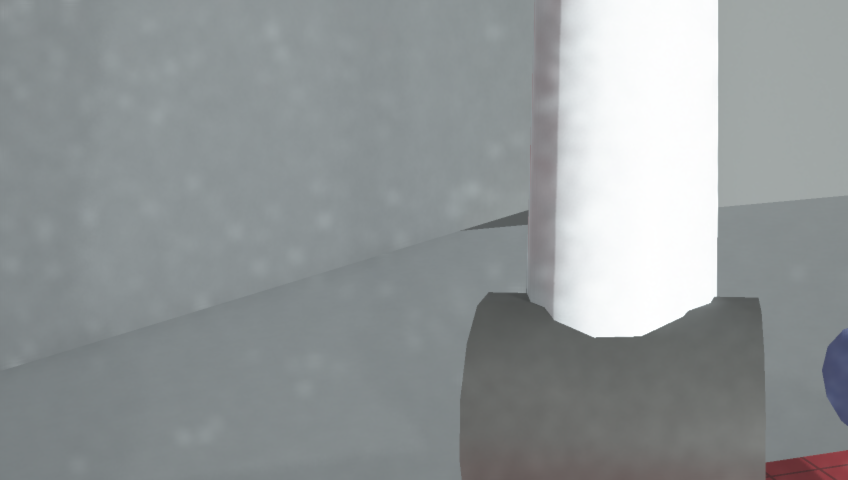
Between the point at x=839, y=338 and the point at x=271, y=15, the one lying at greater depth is the point at x=271, y=15.
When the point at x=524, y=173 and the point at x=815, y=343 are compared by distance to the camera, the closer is the point at x=815, y=343.
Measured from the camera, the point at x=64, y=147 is 10.4 ft away.
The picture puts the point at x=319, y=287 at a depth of 12.8 ft.
